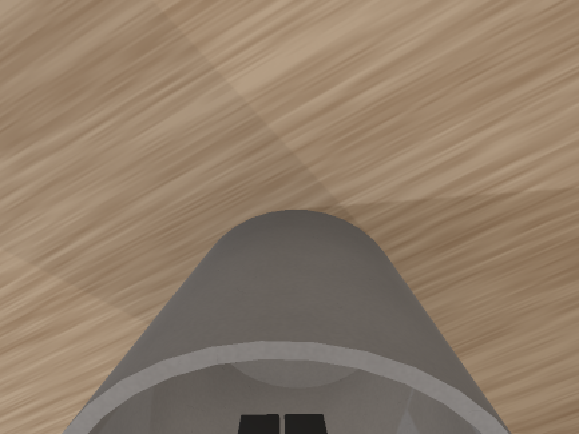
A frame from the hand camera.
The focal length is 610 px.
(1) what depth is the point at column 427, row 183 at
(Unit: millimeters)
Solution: 158 millimeters.
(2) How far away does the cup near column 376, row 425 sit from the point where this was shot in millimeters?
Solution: 156 millimeters.
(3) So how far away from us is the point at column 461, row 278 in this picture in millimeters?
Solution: 168 millimeters.
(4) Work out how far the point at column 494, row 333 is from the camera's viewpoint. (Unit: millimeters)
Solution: 174 millimeters.
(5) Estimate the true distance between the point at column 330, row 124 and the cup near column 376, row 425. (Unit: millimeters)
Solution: 78 millimeters.
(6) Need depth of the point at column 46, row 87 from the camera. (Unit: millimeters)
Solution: 151 millimeters.
